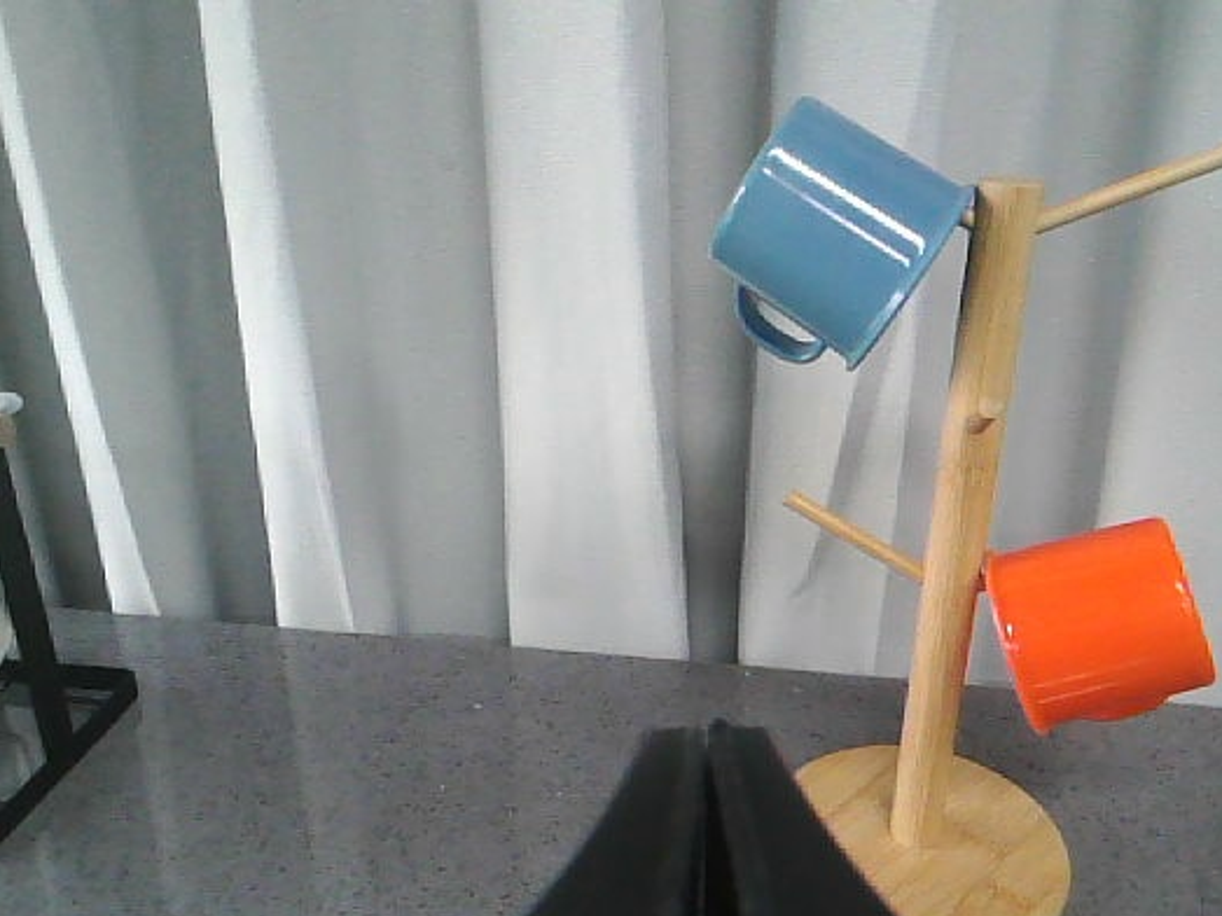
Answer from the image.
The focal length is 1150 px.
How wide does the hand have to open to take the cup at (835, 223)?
6.7 cm
